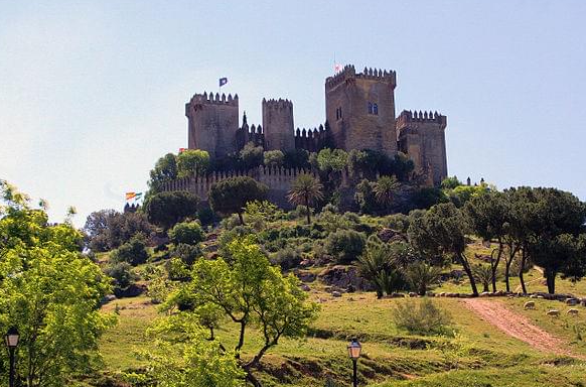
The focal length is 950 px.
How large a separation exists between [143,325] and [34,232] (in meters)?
13.7

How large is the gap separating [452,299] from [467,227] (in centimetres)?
942

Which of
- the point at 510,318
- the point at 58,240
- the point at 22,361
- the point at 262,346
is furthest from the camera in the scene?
the point at 510,318

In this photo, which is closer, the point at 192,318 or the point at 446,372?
the point at 192,318

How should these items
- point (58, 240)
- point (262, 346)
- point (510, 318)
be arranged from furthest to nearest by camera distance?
point (510, 318)
point (262, 346)
point (58, 240)

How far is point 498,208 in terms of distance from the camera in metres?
69.0

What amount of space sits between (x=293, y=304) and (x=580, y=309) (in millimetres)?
28314

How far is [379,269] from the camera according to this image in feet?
229

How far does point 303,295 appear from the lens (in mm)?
37279

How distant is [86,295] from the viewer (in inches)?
1238

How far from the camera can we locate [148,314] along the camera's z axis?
56446mm

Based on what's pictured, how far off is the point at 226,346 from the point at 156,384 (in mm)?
8649

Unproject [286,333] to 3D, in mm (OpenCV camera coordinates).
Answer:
(-250, 5373, 36382)

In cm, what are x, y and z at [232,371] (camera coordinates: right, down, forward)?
(-190, 555, 2952)

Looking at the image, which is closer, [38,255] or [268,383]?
[38,255]

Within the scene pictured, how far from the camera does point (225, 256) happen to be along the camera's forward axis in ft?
248

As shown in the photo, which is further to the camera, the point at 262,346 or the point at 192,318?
the point at 262,346

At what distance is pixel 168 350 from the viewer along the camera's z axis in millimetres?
31858

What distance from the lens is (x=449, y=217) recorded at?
244 feet

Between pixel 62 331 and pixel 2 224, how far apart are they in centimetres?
704

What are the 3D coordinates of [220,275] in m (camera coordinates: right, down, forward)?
(-2.82, 3.18, 36.69)

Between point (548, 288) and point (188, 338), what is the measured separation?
4174cm

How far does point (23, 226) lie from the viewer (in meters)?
34.9
